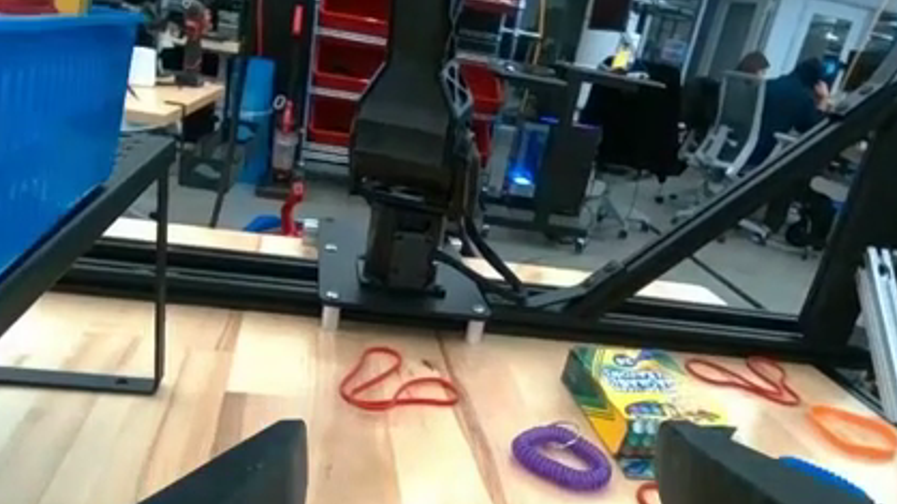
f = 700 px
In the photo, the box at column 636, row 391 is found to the right of the gripper.
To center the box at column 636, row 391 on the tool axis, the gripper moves 5 inches right and 5 inches down.
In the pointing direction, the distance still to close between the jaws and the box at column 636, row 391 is 12 inches.
